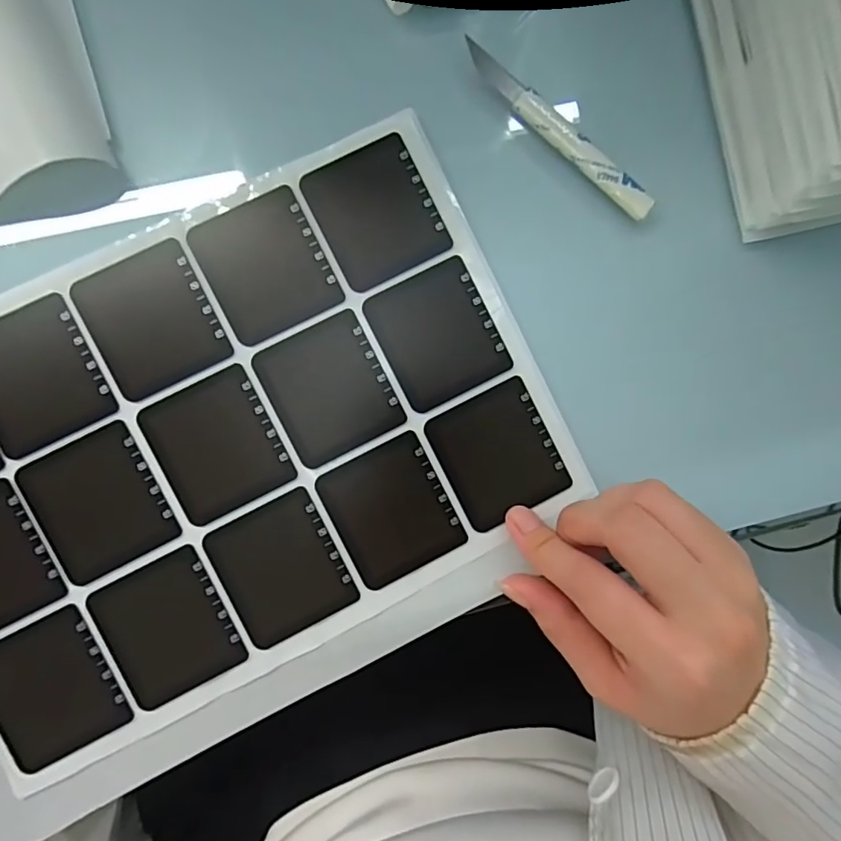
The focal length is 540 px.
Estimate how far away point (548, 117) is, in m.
0.236
